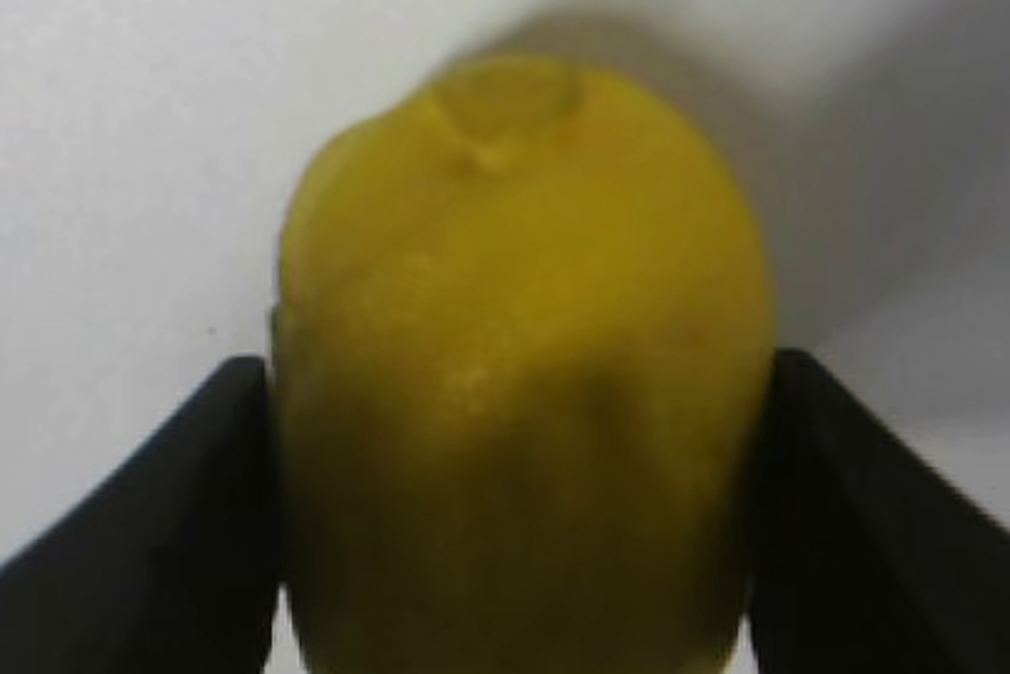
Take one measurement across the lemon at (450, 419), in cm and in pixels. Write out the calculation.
Actual size ≈ 4.0 cm
Edges: (276, 406), (746, 442)
Size in pixels = √((746 - 276)² + (442 - 406)²) = 471 px
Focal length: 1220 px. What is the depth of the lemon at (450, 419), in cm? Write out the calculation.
Distance from the camera = focal length · actual size / size in pixels = 1220 · 4.0 / 471 = 10.4 cm
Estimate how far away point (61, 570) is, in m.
0.08
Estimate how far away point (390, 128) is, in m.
0.11
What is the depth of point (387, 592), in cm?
9.9
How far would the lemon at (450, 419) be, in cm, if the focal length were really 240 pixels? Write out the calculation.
Distance from the camera = focal length · actual size / size in pixels = 240 · 4.0 / 471 = 2.0 cm
